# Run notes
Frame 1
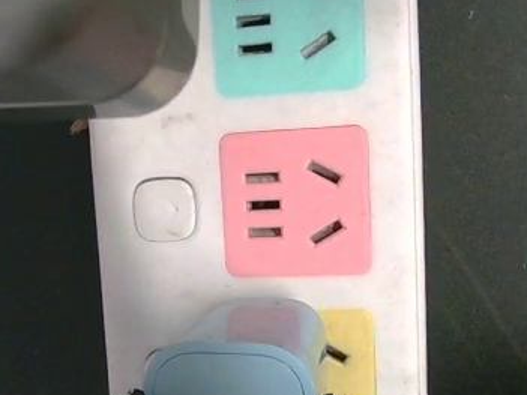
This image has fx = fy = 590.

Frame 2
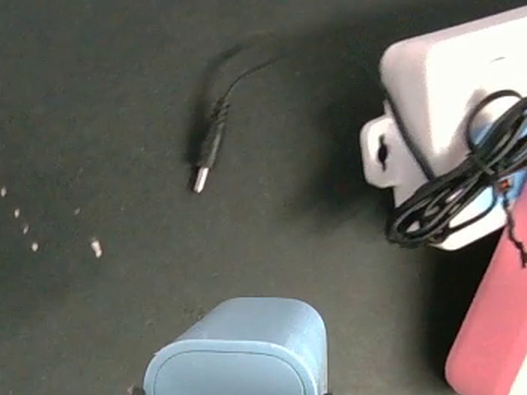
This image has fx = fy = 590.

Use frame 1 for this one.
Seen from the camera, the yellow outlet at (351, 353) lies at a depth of 13.5 centimetres.
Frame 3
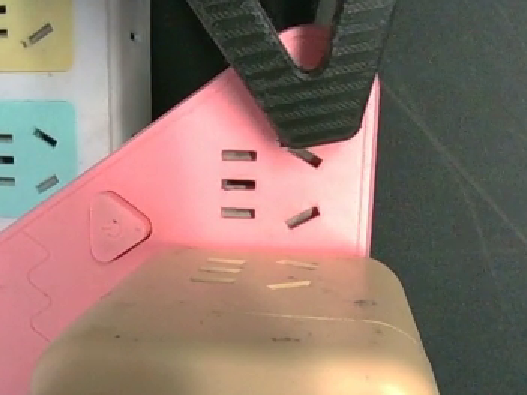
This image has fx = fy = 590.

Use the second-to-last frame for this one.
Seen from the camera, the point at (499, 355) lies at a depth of 22.3 centimetres.
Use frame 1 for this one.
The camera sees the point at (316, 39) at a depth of 13.2 centimetres.
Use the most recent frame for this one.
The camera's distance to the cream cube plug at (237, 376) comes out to 7.4 centimetres.
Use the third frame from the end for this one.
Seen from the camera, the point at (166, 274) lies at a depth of 14.0 centimetres.
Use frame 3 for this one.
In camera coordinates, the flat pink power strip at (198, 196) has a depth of 13.0 centimetres.
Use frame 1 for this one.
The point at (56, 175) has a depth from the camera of 17.4 centimetres.
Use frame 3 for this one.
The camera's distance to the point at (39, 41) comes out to 15.9 centimetres.
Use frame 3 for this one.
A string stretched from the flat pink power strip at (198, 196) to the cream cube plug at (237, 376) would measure 6.2 centimetres.
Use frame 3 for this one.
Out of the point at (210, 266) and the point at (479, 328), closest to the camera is the point at (210, 266).
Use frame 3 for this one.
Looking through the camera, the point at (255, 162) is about 12.7 centimetres away.
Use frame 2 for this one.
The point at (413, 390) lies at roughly 24.3 centimetres from the camera.
